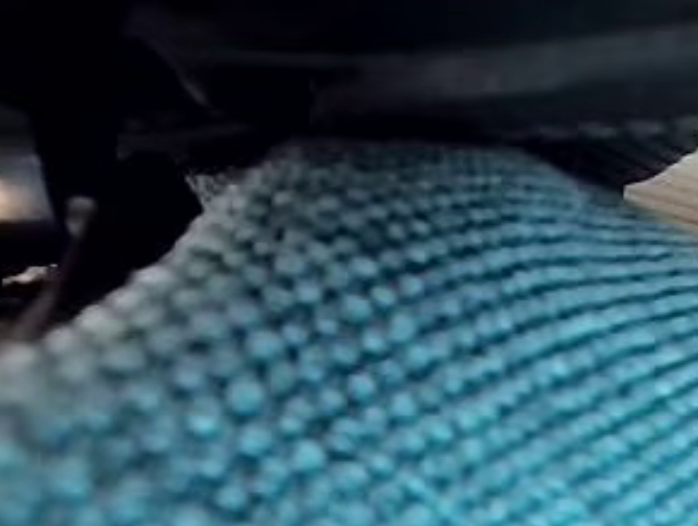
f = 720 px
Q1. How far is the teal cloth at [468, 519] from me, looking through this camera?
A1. 5.1 centimetres

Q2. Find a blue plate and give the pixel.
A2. Blue plate not found

